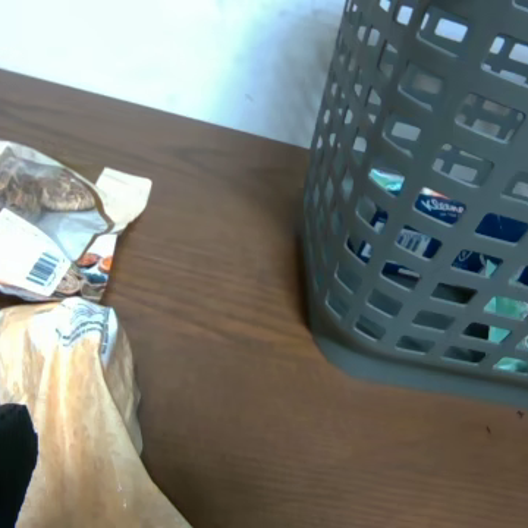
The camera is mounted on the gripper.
* **the pale tan packet near [56, 345] left-right offset:** 9.3 centimetres to the left
* **the barcode label near [13, 254] left-right relation to gripper:** left
* **depth of the pale tan packet near [56, 345]:** 21.8 centimetres
* **range to the barcode label near [13, 254]:** 27.2 centimetres
